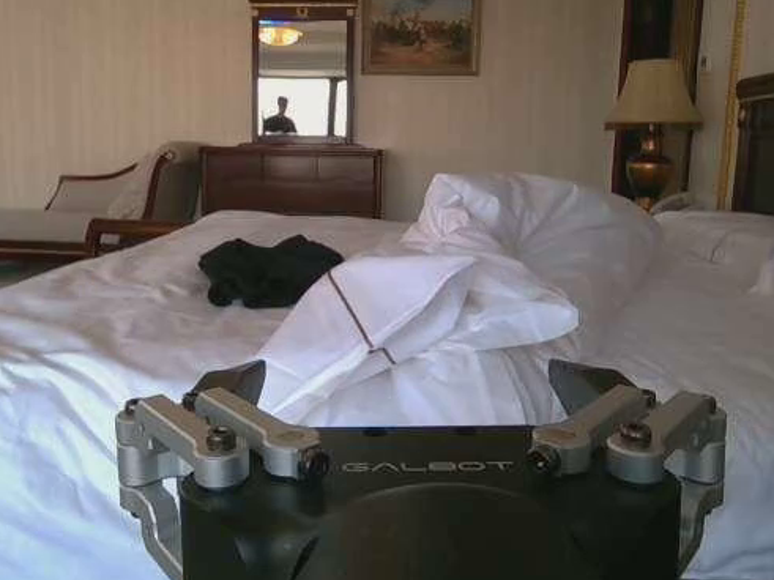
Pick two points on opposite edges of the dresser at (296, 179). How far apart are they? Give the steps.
Real span ≈ 109.9 cm
Edge pixels: (201, 178), (380, 181)
Span in pixels = sqrt((380 - 201)^2 + (181 - 178)^2) = 179 px
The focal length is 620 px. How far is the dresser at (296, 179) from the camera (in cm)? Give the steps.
Depth = focal length * real span / span in pixels = 620 * 109.9 / 179 = 380.7 cm
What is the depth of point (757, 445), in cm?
74.2
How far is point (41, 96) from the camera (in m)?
4.312
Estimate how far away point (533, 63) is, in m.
4.102
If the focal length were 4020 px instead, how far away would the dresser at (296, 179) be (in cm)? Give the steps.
Depth = focal length * real span / span in pixels = 4020 * 109.9 / 179 = 2468.1 cm
